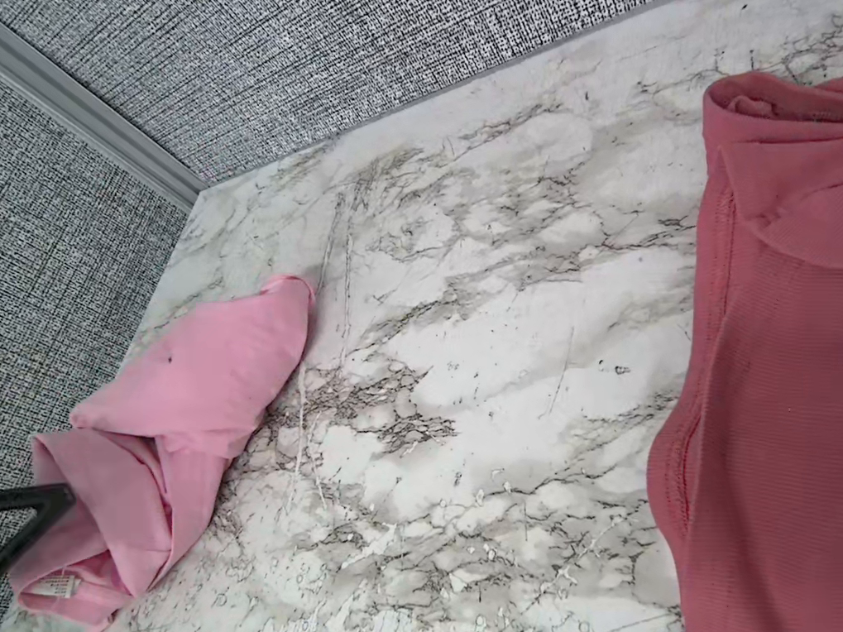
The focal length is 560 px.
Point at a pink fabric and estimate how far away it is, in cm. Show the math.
Position in the image: (163, 426)
Edge pixels: (111, 382), (214, 501)
Size in pixels = √((214 - 111)² + (501 - 382)²) = 157 px
Actual size ≈ 12.3 cm
Depth = focal length × actual size / size in pixels = 560 × 12.3 / 157 = 43.9 cm
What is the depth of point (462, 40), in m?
0.523
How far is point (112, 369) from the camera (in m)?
0.743
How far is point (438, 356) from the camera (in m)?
0.392
